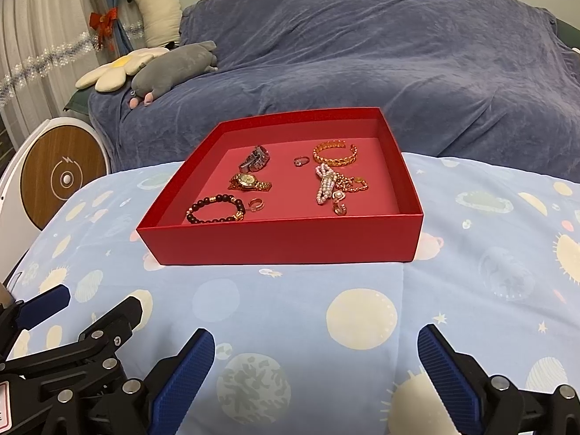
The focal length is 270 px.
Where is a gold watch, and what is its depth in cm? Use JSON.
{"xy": [243, 181], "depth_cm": 29.8}
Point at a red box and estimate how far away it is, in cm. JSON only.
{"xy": [292, 230], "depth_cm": 19.3}
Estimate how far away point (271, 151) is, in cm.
36.6
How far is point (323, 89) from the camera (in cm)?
67.4
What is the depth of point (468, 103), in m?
0.591
